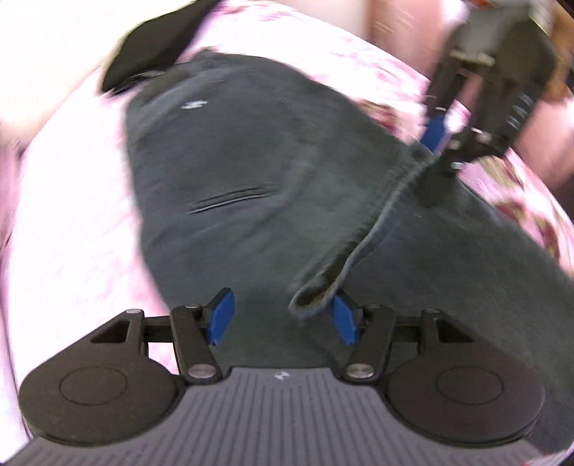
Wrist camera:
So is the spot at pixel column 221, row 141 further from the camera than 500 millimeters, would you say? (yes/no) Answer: No.
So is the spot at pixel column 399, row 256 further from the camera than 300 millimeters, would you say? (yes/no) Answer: No.
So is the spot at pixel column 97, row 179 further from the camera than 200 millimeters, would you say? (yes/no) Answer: Yes.
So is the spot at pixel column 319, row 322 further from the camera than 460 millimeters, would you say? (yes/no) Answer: No.
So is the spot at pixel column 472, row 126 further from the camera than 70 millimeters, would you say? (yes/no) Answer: Yes.
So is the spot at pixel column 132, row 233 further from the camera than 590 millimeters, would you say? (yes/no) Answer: No.
